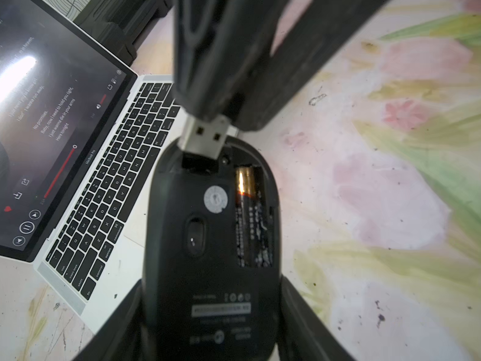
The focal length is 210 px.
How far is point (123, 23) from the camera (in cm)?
38.0
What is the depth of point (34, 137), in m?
0.275
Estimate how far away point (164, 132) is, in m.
0.271
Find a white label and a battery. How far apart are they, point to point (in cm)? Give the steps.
White label: at (240, 308), depth ≈ 7.6 cm
Battery: at (246, 195), depth ≈ 9.2 cm
Offset across the image ≈ 3.8 cm
Depth offset = 9.2 − 7.6 = 1.6 cm
Distance = √(offset across the image² + depth offset²) = √(3.8² + 1.6²) = 4.1 cm
